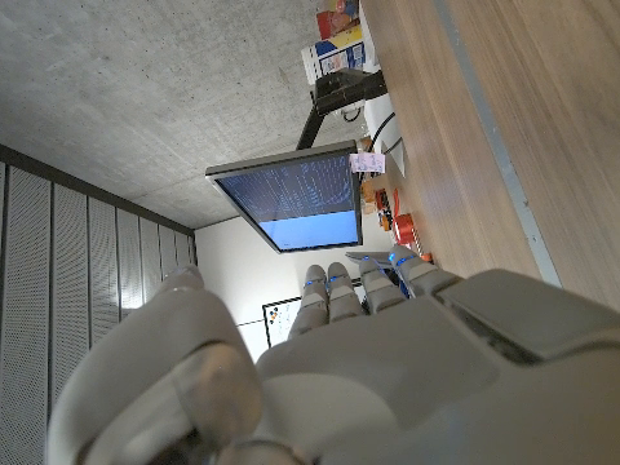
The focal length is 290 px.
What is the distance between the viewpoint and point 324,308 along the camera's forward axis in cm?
12.0

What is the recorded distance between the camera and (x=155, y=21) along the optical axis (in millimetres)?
1043

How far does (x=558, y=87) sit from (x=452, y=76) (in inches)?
5.77

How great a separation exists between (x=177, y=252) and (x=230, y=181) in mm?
1982

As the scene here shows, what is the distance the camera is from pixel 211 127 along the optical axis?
62.14 inches

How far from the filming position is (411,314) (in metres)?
0.07

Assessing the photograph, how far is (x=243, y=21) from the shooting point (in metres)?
1.15

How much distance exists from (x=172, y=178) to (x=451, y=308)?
6.928 ft

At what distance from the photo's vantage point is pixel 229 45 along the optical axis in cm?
121.2

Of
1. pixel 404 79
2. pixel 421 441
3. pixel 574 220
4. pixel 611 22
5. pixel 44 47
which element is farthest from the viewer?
pixel 44 47

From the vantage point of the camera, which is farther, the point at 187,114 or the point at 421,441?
the point at 187,114

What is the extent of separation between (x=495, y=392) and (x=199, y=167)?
2.02m

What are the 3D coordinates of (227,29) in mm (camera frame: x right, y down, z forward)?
(-331, -743, 1152)

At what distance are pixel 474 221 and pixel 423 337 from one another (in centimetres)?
32.4

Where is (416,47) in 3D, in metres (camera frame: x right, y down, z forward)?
(0.141, -0.228, 0.411)

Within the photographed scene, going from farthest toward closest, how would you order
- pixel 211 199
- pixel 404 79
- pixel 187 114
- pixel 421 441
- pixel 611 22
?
pixel 211 199 > pixel 187 114 > pixel 404 79 > pixel 611 22 > pixel 421 441

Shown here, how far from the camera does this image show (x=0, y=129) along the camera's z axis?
121.0 cm

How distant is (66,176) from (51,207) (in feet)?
0.71

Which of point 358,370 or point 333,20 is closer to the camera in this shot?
point 358,370

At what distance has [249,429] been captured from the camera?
0.159 feet

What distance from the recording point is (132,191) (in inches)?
75.39

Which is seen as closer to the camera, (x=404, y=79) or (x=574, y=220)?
(x=574, y=220)

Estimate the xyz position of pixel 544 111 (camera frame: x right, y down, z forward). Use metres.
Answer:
(0.151, -0.071, 0.204)
